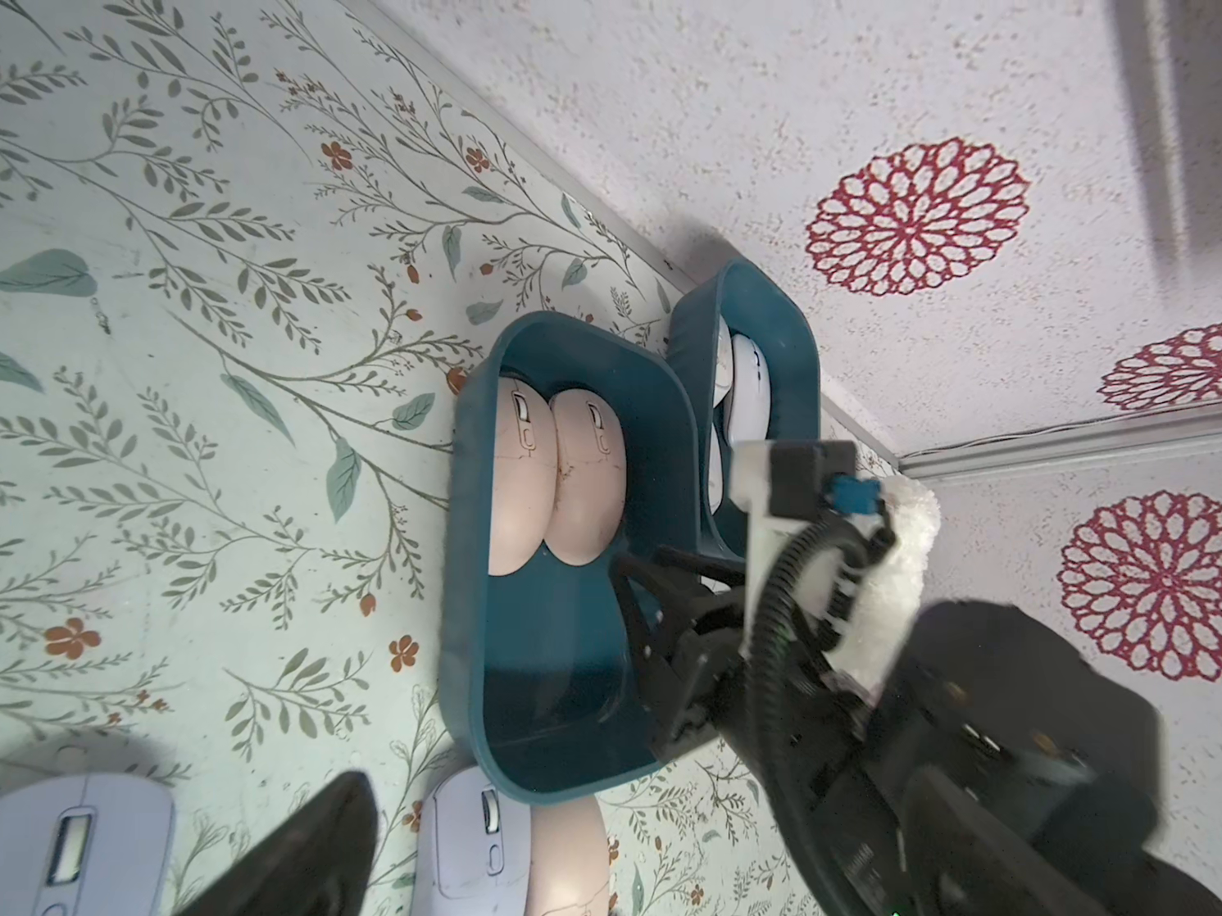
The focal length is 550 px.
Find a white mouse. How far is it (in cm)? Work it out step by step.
Location: (474, 827)
Opposite edges: (416, 871), (527, 886)
Size in pixels = √((527 − 416)² + (886 − 871)²) = 112 px
Physical size ≈ 5.6 cm
Distance from the camera = focal length × physical size / size in pixels = 550 × 5.6 / 112 = 27.5 cm
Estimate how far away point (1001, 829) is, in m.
0.076
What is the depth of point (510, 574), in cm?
34.5
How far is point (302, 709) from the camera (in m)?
0.259
